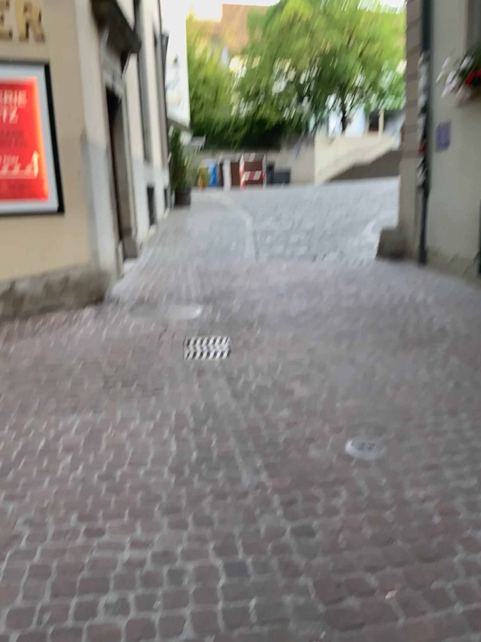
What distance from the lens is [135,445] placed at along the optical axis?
9.63 feet

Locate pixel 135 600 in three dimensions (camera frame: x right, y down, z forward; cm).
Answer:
(-35, 94, 188)

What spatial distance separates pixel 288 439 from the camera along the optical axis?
2992 mm

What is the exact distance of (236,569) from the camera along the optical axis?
6.69ft

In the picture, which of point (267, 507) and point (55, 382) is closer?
point (267, 507)

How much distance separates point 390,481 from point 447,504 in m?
0.27

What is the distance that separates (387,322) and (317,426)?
208cm

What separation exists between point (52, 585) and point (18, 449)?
1.06m

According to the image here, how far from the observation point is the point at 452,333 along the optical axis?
4.60m

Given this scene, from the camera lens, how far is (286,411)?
3.34 meters

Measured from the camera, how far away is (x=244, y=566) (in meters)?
2.05

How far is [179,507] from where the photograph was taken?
7.87 ft

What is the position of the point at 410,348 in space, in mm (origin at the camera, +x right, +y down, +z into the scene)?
(1310, 213, 4283)

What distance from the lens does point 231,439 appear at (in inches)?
118

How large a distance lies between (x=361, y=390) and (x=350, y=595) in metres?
1.78

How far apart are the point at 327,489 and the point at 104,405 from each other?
5.07 ft

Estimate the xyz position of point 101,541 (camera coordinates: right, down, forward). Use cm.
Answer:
(-54, 85, 217)

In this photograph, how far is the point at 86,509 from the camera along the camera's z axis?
93.0 inches

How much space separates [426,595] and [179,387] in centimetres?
215
